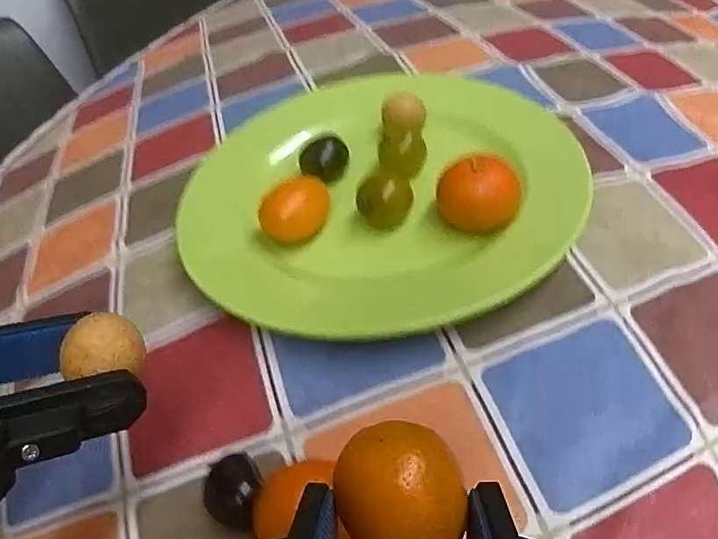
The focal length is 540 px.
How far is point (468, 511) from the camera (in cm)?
12.1
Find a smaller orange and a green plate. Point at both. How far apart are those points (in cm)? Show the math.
Smaller orange: pixel (293, 211), depth ~ 24.8 cm
Green plate: pixel (356, 283), depth ~ 24.1 cm
Offset in the image plane ~ 4.7 cm
Depth offset = 24.8 - 24.1 = 0.7 cm
Straight-line distance = sqrt(offset in the image plane**2 + depth offset**2) = sqrt(4.7**2 + 0.7**2) = 4.8 cm
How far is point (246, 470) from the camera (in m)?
0.182
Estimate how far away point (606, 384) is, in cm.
20.8
